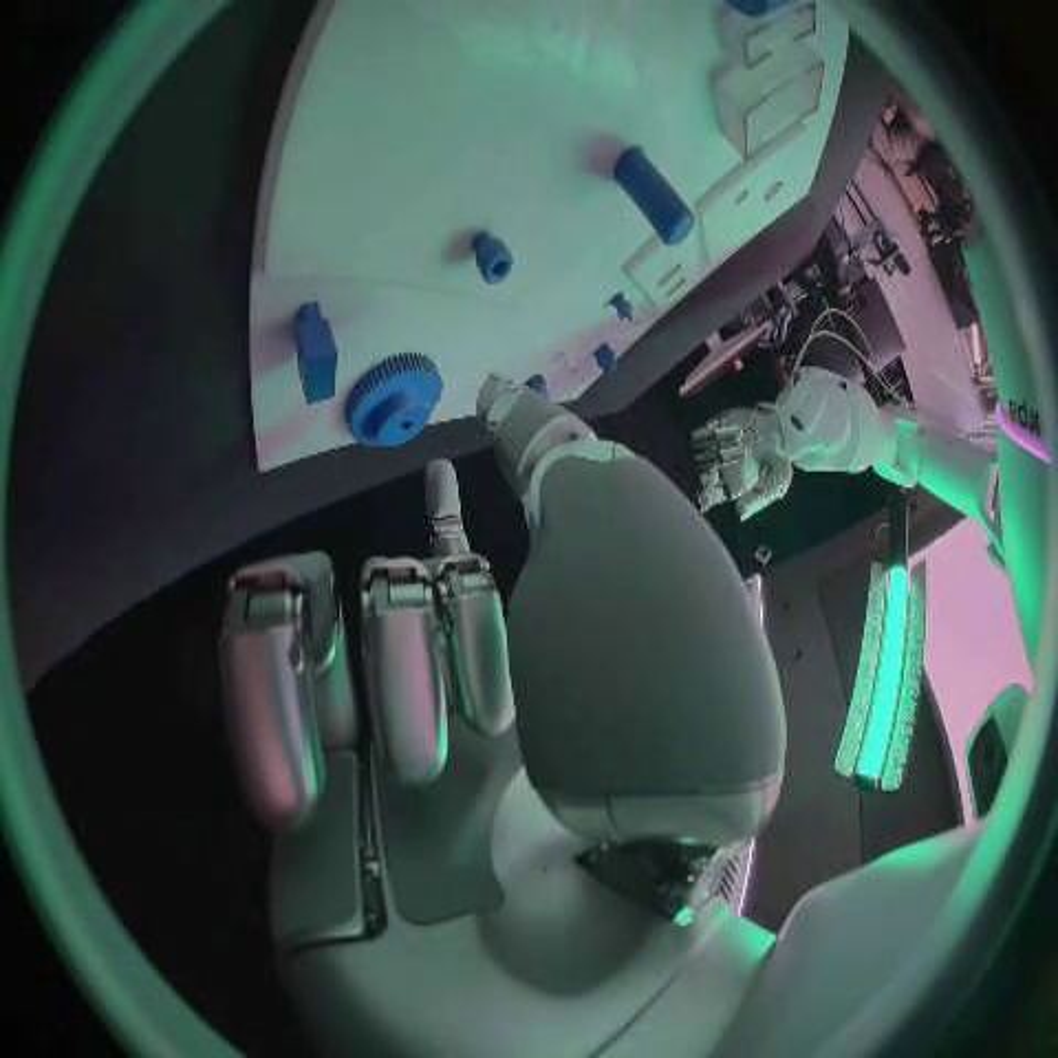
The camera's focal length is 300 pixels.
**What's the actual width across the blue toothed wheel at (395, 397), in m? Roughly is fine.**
Approximately 0.06 m

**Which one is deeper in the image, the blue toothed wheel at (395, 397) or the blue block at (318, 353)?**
The blue toothed wheel

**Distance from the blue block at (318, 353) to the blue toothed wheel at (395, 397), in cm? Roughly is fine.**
Approximately 7 cm

